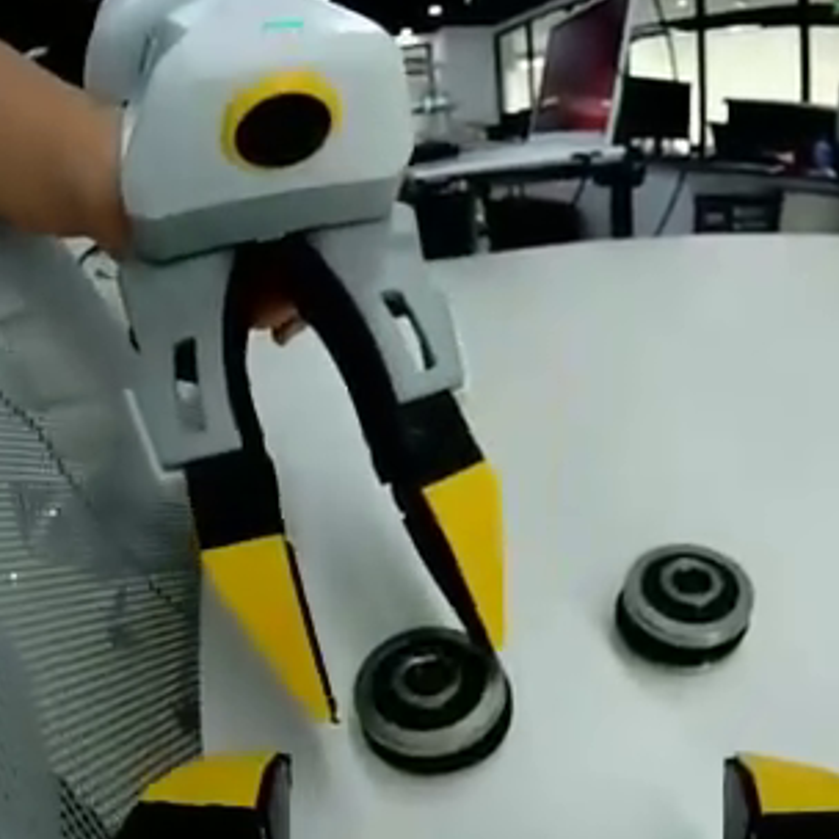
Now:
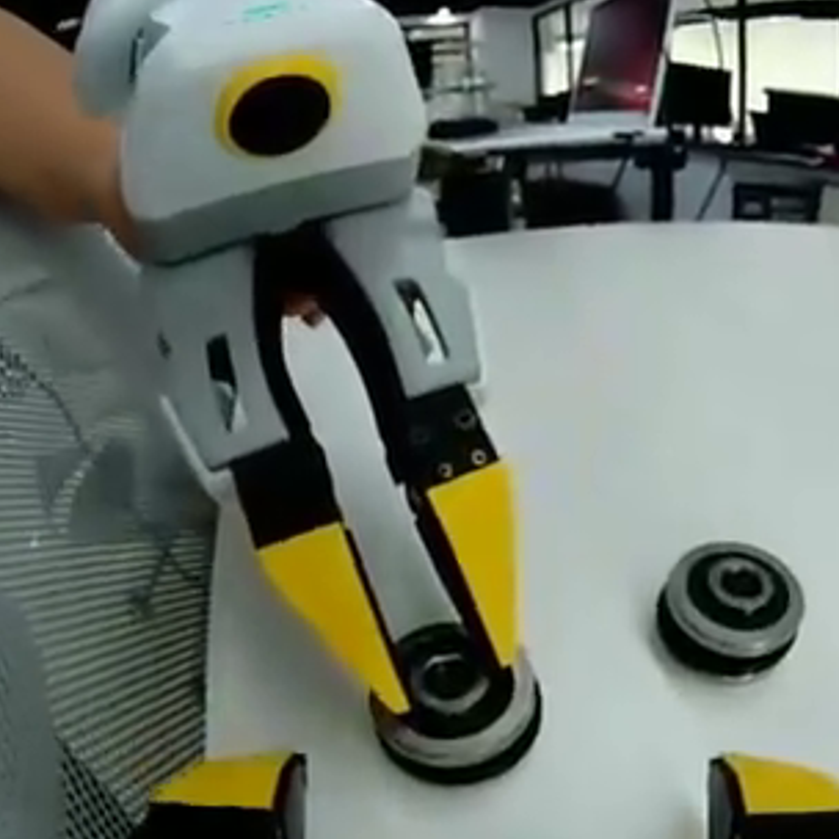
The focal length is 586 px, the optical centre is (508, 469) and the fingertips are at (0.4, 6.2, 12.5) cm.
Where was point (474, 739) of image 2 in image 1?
[450, 731]
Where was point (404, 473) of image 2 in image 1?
[392, 473]
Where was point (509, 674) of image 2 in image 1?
[487, 670]
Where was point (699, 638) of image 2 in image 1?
[654, 632]
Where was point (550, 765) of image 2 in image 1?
[524, 756]
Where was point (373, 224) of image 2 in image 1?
[359, 238]
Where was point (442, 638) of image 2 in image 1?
[420, 641]
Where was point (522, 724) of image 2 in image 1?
[495, 715]
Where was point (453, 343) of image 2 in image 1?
[439, 352]
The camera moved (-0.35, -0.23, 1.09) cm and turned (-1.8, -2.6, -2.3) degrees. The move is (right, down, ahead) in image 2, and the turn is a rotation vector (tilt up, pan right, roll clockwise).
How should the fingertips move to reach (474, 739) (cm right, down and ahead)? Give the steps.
Match in image 1: (450, 731)
Lens distortion: noticeable, but triangulation still works here
With the camera's turn undone = (450, 731) rotated by (1.8, 2.6, 2.3) degrees = (467, 706)
Parallax in y = 706 − 739 = -33 px
Pixels from centre = 706 − 469 = 237 px
Depth = (focal length × move down − pixels from centre × move ahead) ÷ parallax = (586 × (-0.23) − 237 × 1.09) ÷ (-33) = (-134.78 − 258.33) ÷ (-33) = -393.11 ÷ (-33) = 11.9 cm
Right of the camera ≈ -0.7 cm
Down from the camera ≈ 5.9 cm
Offset = (right, down, depth) − fingertips = (-0.7, 5.9, 11.9) − (0.4, 6.2, 12.5) = (-1.1, -0.3, -0.6) cm
Would closing now pinch that exact spot? yes
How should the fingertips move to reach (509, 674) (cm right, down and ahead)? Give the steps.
Match in image 1: (487, 670)
Lens distortion: small
With the camera's turn undone = (487, 670) rotated by (1.8, 2.6, 2.3) degrees = (506, 649)
Parallax in y = 649 − 674 = -25 px
Pixels from centre = 649 − 469 = 180 px
Depth = (focal length × move down − pixels from centre × move ahead) ÷ parallax = (586 × (-0.23) − 180 × 1.09) ÷ (-25) = (-134.78 − 196.2) ÷ (-25) = -330.98 ÷ (-25) = 13.2 cm
Right of the camera ≈ 0.0 cm
Down from the camera ≈ 4.8 cm
Offset = (right, down, depth) − fingertips = (0.0, 4.8, 13.2) − (0.4, 6.2, 12.5) = (-0.4, -1.4, 0.7) cm
Would closing now pinch that exact spot? maybe
